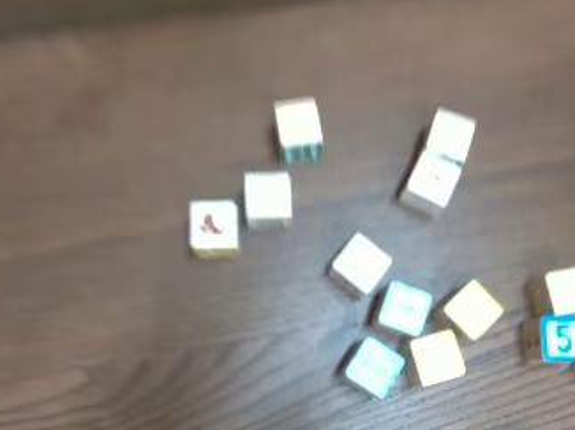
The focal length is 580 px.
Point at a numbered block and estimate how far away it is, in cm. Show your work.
Pixel: (374, 367)
Edges: (353, 354), (393, 380)
Span in pixels = √((393 - 353)² + (380 - 354)²) = 48 px
Real span ≈ 3.0 cm
Distance = focal length × real span / span in pixels = 580 × 3.0 / 48 = 36.2 cm
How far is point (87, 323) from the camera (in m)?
0.39
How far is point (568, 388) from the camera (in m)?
0.41
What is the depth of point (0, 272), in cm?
39.5
